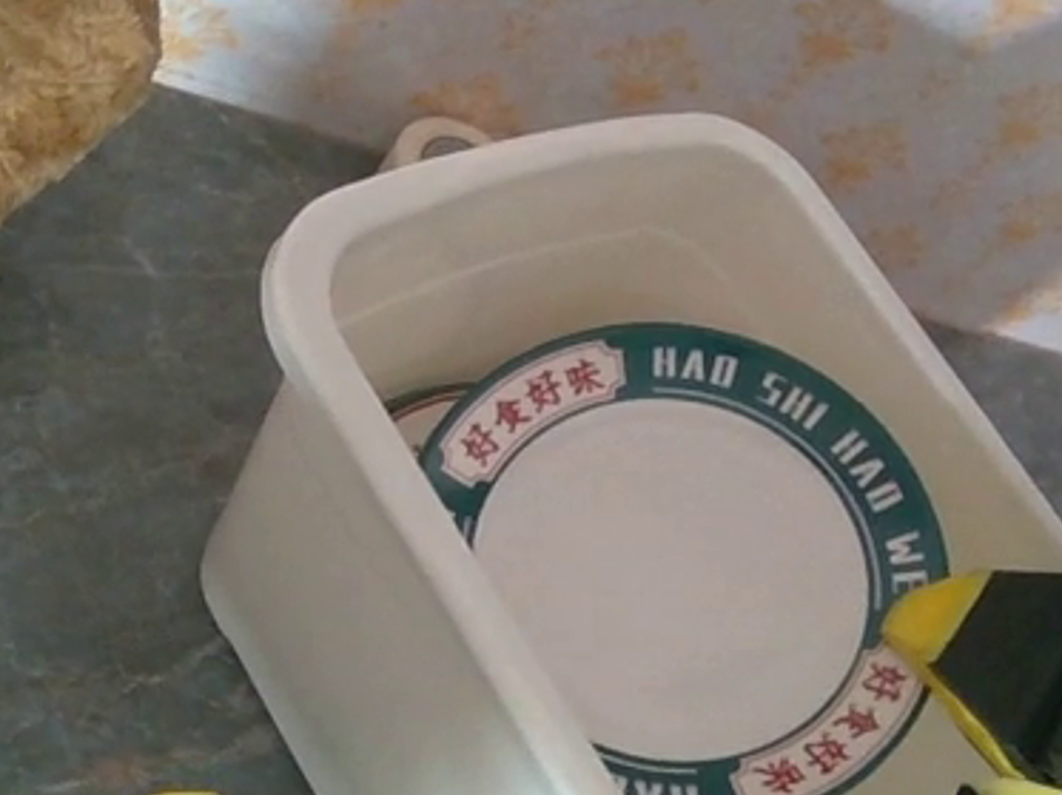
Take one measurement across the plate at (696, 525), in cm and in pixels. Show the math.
Real size: about 17.2 cm
Edges: (585, 335), (862, 780)
Apparent size = sqrt((862 - 585)^2 + (780 - 335)^2) = 524 px
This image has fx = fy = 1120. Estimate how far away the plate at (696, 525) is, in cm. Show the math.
Distance from the camera = focal length * real size / apparent size = 1120 * 17.2 / 524 = 36.8 cm
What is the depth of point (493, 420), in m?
0.38
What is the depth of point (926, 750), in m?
0.45
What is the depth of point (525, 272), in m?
0.40
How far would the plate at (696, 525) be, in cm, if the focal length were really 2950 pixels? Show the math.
Distance from the camera = focal length * real size / apparent size = 2950 * 17.2 / 524 = 96.8 cm
